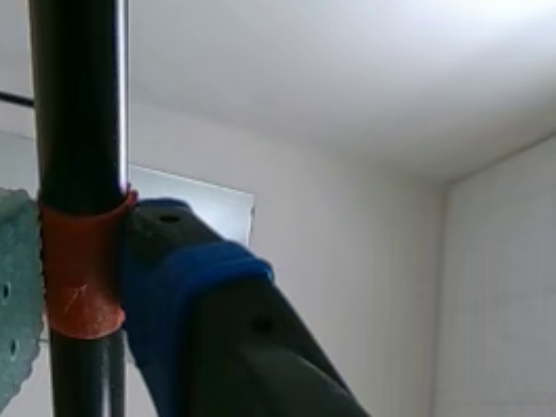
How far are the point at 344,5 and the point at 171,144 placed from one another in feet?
2.938

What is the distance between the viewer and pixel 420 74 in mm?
2300

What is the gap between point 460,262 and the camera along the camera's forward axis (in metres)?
2.863

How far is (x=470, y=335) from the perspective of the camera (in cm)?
271.6

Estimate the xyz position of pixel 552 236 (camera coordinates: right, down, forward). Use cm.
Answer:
(76.5, 8.0, 245.7)

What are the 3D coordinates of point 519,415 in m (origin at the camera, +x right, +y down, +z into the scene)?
(0.663, 0.579, 2.418)

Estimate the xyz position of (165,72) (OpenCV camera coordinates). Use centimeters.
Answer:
(-34.0, -40.7, 245.0)

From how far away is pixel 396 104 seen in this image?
2.482 metres

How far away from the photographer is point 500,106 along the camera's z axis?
95.68 inches

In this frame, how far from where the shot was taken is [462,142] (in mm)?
2674

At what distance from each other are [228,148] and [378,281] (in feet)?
2.210

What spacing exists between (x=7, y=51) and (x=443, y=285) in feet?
5.381

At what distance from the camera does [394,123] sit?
2.610 m

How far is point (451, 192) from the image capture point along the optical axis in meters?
3.006

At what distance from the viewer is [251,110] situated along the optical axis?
2.631m
